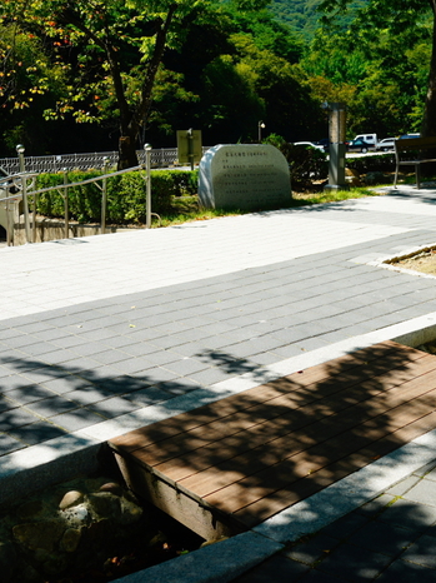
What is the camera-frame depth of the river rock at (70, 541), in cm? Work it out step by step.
Opposite edges: (70, 528), (70, 552)
Actual size across the line of sight ≈ 9.2 cm
Size in the image = 552 - 528 = 24 px
Focal length ≈ 850 px
Distance from the camera = focal length · actual size / size in the image = 850 · 9.2 / 24 = 325.8 cm
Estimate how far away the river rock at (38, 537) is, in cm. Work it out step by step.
Opposite edges: (12, 529), (63, 532)
Actual size across the line of sight ≈ 19.4 cm
Size in the image = √((63 - 12)² + (532 - 529)²) = 51 px
Distance from the camera = focal length · actual size / size in the image = 850 · 19.4 / 51 = 323.3 cm
